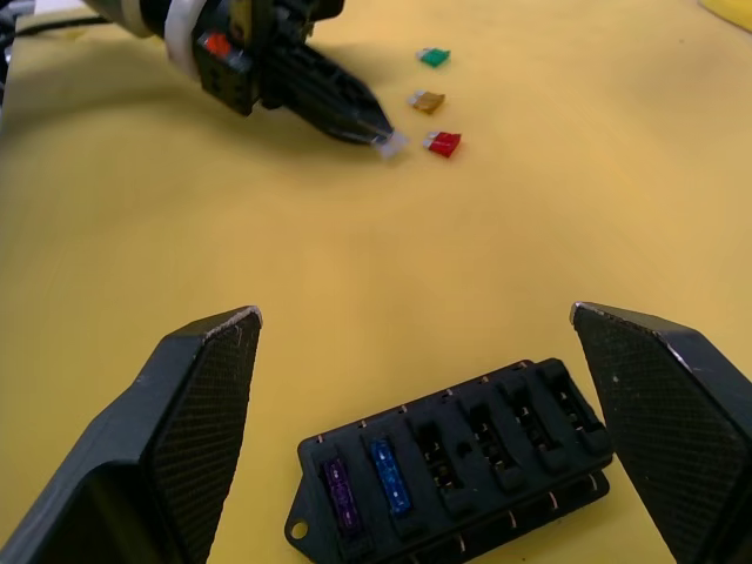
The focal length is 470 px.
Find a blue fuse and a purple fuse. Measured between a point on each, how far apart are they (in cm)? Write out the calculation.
Blue fuse: pixel (390, 476), depth ≈ 14.3 cm
Purple fuse: pixel (335, 472), depth ≈ 14.5 cm
Gap across the image ≈ 1.7 cm
Depth gap = 14.5 − 14.3 = 0.2 cm
Straight-line distance = √(gap across the image² + depth gap²) = √(1.7² + 0.2²) = 1.7 cm
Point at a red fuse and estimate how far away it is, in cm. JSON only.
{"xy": [440, 141], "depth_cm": 26.9}
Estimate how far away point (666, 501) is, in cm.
7.3
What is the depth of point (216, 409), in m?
0.077
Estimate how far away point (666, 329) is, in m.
0.076
